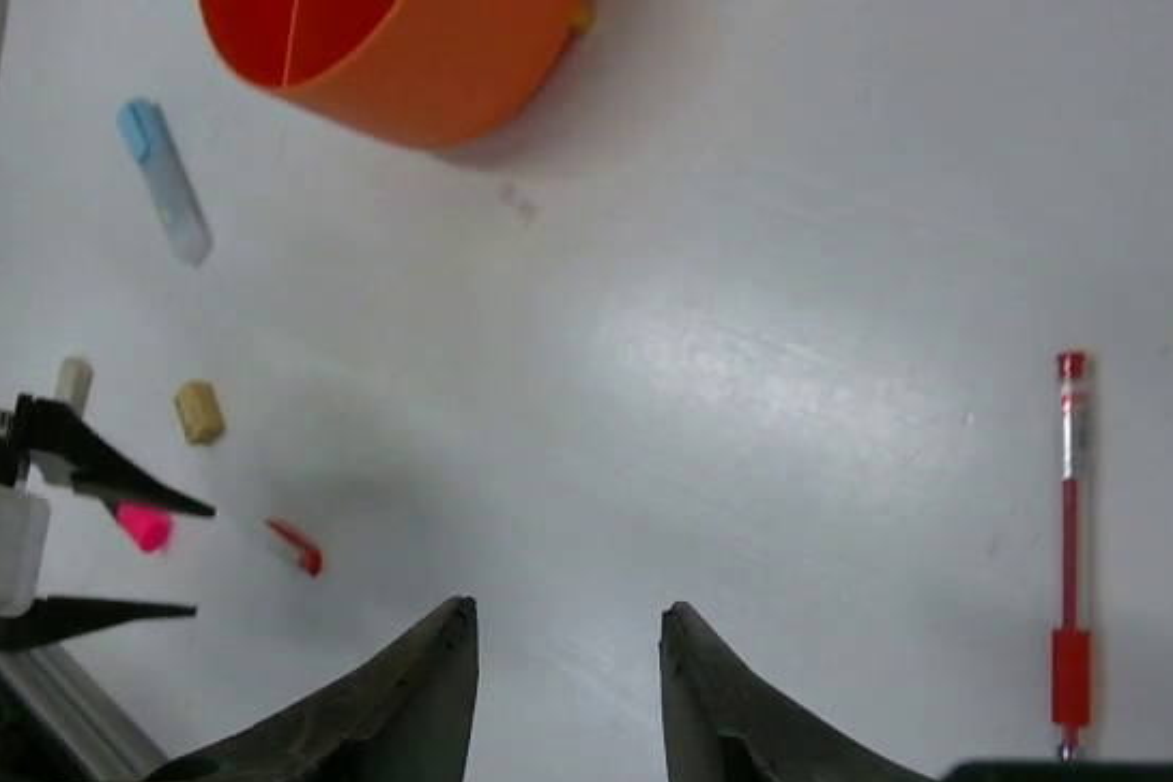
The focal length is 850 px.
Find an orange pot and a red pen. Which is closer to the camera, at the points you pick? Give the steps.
Orange pot: at (415, 74), depth ≈ 30.8 cm
Red pen: at (1075, 392), depth ≈ 25.3 cm
Comparison: 25.3 < 30.8
Closer to the camera: red pen
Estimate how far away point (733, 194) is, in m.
0.316
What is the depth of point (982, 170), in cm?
26.9
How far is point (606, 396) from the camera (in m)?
0.348
